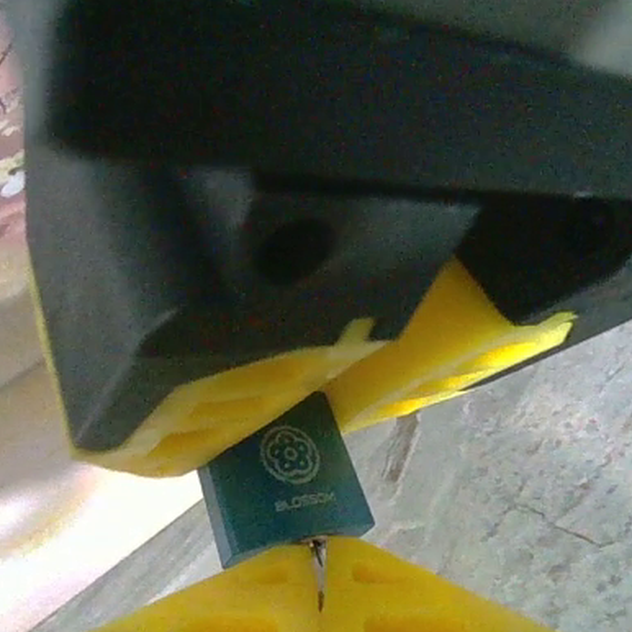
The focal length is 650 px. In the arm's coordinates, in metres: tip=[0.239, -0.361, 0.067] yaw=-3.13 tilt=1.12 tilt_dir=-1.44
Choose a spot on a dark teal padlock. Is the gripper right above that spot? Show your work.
Dark teal padlock: pixel (280, 487)
Where the gripper would land: (321, 581)
Offset right in the picture ~ -0.003 m
Offset up in the picture ~ 0.010 m
Picture right, in the arm's axes = (cos(yaw), sin(yaw)) = (cos(-3.13), sin(-3.13)) = (-1.000, -0.012)
Picture up, in the arm's axes = (-sin(yaw), cos(yaw)) = (0.012, -1.000)
Move = offset right * picture right + offset up * picture up = -0.003 * (-1.000, -0.012) + 0.010 * (0.012, -1.000) = (0.003, -0.010) m
Goal = tip + move = (0.239, -0.361) + (0.003, -0.010) = (0.242, -0.371) m
Length of the move = sqrt(0.003**2 + (-0.010)**2) = 0.010 m
Lined up (within 0.02 m)? 0.010 < 0.02, so yes
